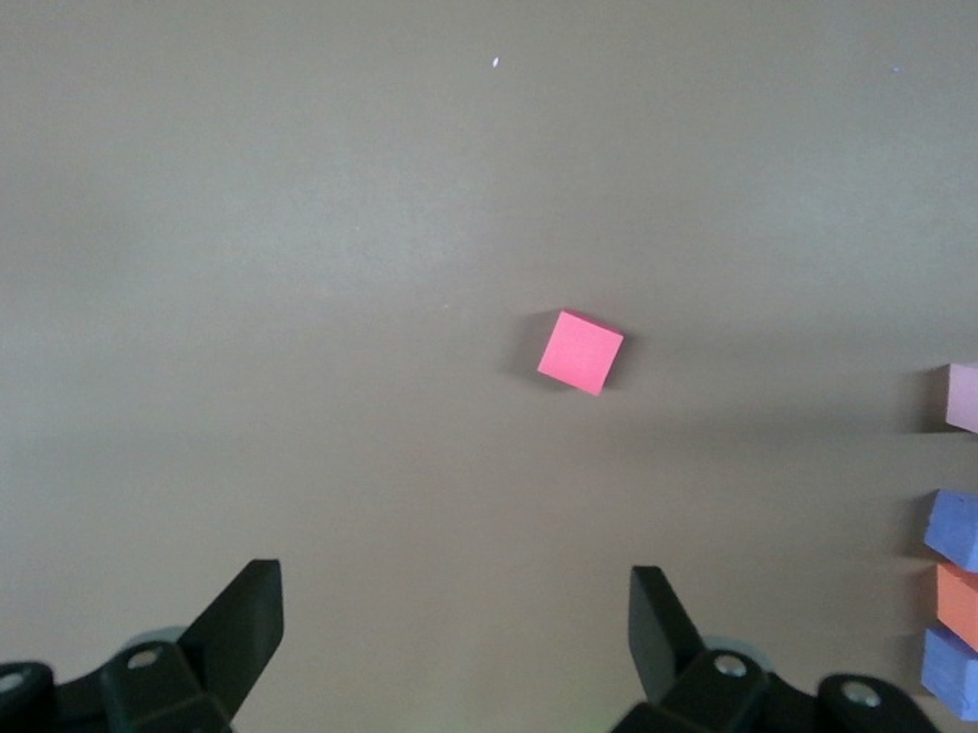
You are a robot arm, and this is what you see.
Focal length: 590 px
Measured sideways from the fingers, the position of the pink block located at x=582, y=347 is 90 mm right.
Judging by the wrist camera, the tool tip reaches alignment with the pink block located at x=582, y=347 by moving up.
